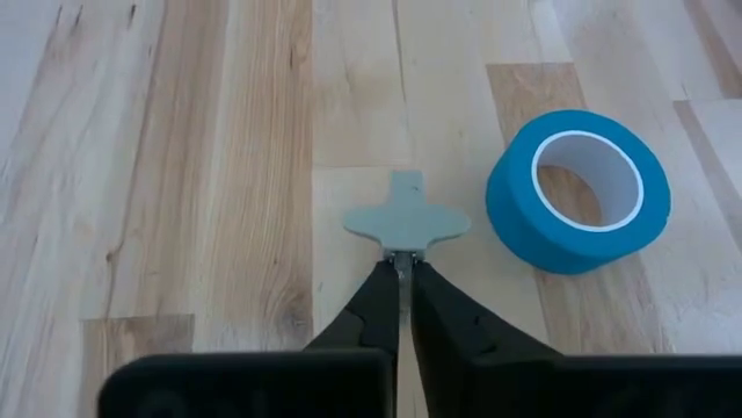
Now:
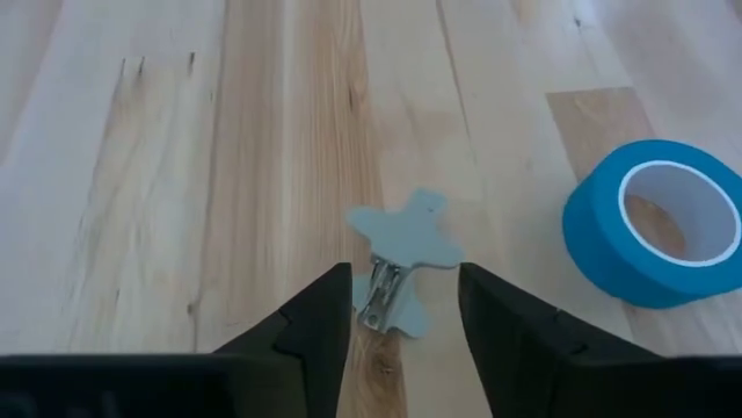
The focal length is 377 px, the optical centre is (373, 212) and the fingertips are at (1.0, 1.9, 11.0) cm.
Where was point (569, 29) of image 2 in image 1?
[519, 4]
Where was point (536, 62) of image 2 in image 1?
[481, 33]
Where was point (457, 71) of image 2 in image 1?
[401, 38]
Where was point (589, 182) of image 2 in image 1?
[507, 154]
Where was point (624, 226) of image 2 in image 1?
[536, 197]
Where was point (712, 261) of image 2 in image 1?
[618, 225]
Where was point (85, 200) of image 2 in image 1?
[9, 148]
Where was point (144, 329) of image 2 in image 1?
[61, 276]
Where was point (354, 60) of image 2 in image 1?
[299, 19]
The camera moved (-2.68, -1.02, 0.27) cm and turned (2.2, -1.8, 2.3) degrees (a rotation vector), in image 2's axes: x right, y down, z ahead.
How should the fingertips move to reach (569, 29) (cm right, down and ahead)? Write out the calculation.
Same point in image 1: (519, 4)
Lens distortion: small
Without the rotation = (519, 4) rotated by (-2.2, 1.8, -2.3) degrees = (521, 14)
Disparity in x = 521 − 569 = -48 px
Pixels from centre = 521 − 373 = 148 px
Depth = (focal length × move right − pixels from centre × move ahead) ÷ disparity = (377 × (-2.68) − 148 × 0.27) ÷ (-48) = (-1010.36 − 39.96) ÷ (-48) = -1050.32 ÷ (-48) = 21.9 cm
Right of the camera ≈ 11.6 cm
Down from the camera ≈ -10.8 cm
Offset = (right, down, depth) − fingertips = (11.6, -10.8, 21.9) − (1.0, 1.9, 11.0) = (10.6, -12.7, 10.9) cm
Between the fingers? no
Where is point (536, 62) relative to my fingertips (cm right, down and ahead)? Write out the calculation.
Same point in image 1: (481, 33)
Lens distortion: small
Without the rotation = (481, 33) rotated by (-2.2, 1.8, -2.3) degrees = (485, 45)
Disparity in x = 485 − 536 = -51 px
Pixels from centre = 485 − 373 = 112 px
Depth = (focal length × move right − pixels from centre × move ahead) ÷ disparity = (377 × (-2.68) − 112 × 0.27) ÷ (-51) = (-1010.36 − 30.24) ÷ (-51) = -1040.6 ÷ (-51) = 20.4 cm
Right of the camera = (x − centre x) × depth ÷ focal length = (536 − 373) × 20.4 ÷ 377 = 8.8 cm
Down from the camera = (y − centre y) × depth ÷ focal length = (62 − 212) × 20.4 ÷ 377 = -8.1 cm
Offset = (right, down, depth) − fingertips = (8.8, -8.1, 20.4) − (1.0, 1.9, 11.0) = (7.8, -10.0, 9.4) cm
Between the fingers? no
